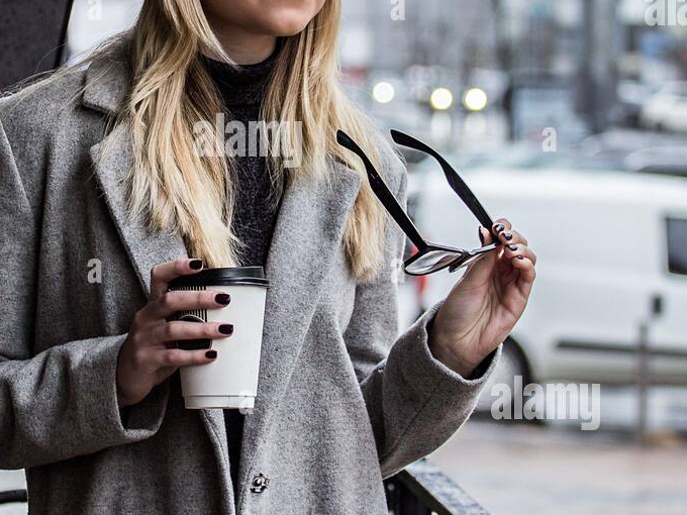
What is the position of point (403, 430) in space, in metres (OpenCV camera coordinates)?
(0.06, 0.18, 1.74)

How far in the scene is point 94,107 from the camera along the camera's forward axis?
169 cm

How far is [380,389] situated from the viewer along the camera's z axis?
5.80 ft

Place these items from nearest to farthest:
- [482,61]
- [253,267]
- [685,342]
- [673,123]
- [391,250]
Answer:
[253,267] < [391,250] < [685,342] < [673,123] < [482,61]

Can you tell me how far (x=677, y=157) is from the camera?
21747mm

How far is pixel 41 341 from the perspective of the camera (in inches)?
65.2

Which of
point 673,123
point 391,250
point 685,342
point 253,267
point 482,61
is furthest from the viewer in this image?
point 482,61

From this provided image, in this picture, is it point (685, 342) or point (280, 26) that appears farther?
point (685, 342)

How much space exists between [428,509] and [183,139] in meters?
1.09

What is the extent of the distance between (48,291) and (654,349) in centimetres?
911

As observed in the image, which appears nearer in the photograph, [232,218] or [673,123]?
[232,218]

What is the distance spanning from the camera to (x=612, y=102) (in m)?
31.2

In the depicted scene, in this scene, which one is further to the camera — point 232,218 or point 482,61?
point 482,61

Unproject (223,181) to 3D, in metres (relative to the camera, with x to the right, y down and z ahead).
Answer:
(-0.13, -0.08, 1.69)

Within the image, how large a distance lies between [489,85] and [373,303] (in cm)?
4336

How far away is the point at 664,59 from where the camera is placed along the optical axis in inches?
2216

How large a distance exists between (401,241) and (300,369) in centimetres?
21

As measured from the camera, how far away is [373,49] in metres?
56.4

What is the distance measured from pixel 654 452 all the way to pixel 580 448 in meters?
0.44

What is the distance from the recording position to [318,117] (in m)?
1.73

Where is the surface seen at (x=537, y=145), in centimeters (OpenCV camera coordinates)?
(357, -206, 2997)

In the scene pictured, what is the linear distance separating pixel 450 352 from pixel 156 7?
0.48 m

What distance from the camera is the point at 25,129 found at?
5.49ft
